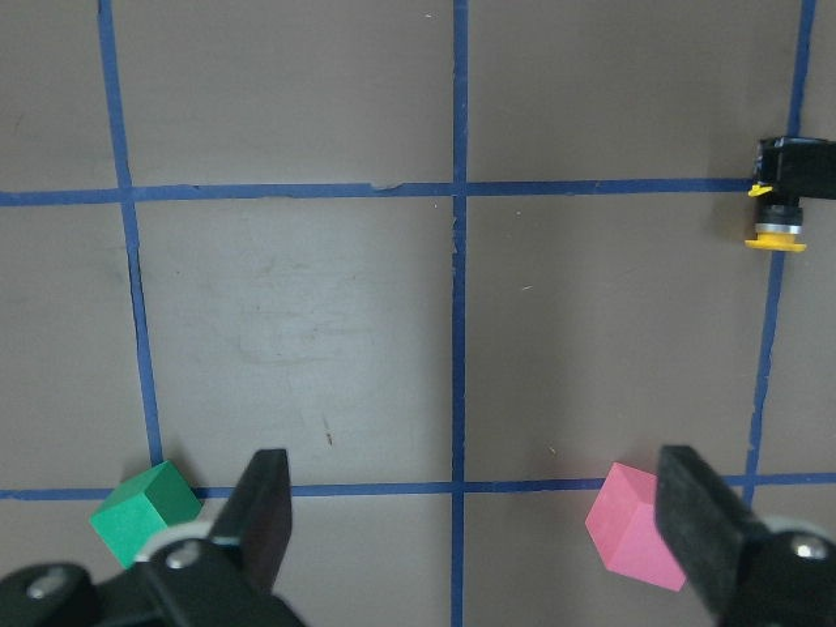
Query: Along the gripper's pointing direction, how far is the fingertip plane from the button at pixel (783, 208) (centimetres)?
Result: 28.1 centimetres
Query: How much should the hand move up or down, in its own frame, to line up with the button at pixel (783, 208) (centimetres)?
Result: Up: 5.4 centimetres
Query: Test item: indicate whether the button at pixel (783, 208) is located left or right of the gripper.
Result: Right
